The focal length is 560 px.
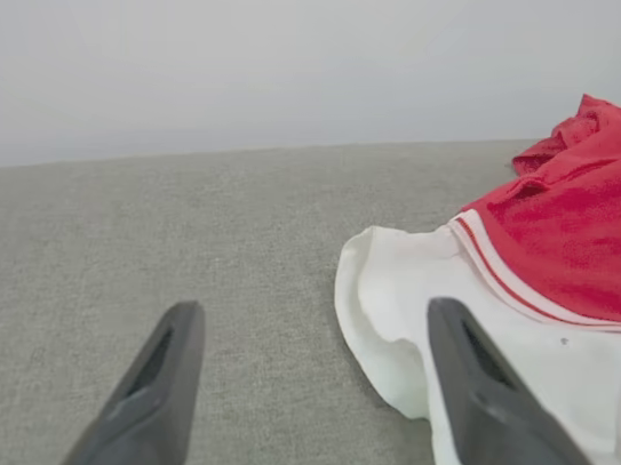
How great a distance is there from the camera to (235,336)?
235mm

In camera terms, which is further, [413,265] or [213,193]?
[213,193]

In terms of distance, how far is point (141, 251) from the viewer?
0.934 ft

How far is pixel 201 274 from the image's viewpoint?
268 mm

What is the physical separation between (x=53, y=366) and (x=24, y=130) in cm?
31.8

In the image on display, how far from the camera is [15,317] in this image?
25.1 cm

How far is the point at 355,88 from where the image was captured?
1.632 ft

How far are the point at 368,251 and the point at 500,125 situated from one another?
1.201 ft

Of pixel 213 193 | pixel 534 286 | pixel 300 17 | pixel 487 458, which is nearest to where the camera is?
pixel 487 458

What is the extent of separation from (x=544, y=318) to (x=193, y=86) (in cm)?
35.4

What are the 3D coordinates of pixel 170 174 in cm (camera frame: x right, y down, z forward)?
(-8.5, -3.5, 34.5)

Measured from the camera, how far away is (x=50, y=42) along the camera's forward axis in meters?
0.435

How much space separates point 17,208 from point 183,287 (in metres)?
0.129

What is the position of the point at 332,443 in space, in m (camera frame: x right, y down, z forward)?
(0.007, 0.074, 0.196)

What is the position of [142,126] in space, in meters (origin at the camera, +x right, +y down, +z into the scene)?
(-0.146, -0.092, 0.491)

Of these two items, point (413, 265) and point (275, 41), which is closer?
point (413, 265)

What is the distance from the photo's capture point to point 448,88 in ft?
1.674

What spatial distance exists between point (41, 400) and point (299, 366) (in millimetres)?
99

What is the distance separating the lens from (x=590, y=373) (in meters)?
0.194

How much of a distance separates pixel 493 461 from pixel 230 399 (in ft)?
0.488

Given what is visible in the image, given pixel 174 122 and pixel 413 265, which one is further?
pixel 174 122

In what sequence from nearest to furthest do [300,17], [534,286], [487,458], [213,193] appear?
[487,458] → [534,286] → [213,193] → [300,17]

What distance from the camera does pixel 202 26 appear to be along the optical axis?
0.443 metres
